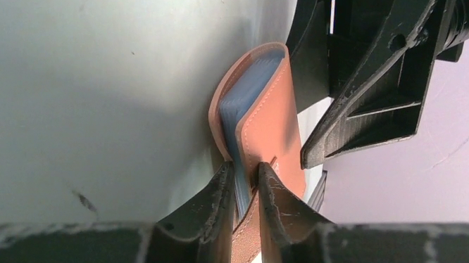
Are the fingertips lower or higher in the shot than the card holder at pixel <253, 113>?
Lower.
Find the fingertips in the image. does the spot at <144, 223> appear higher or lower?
Lower.
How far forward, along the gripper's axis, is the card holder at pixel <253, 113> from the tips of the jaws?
1.1 cm.
